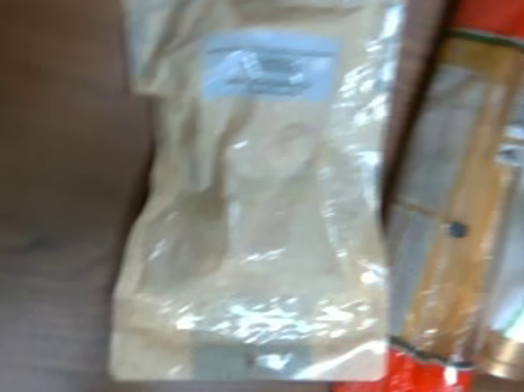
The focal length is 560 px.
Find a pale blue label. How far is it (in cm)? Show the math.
Position in the image: (265, 63)
Edge pixels: (269, 98), (272, 31)
Apparent size = sqrt((272 - 269)**2 + (98 - 31)**2) = 67 px
Actual size ~ 3.3 cm
Distance from the camera = focal length * actual size / apparent size = 560 * 3.3 / 67 = 27.6 cm
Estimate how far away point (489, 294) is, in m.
0.313
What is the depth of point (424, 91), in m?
0.334
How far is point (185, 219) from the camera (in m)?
0.301
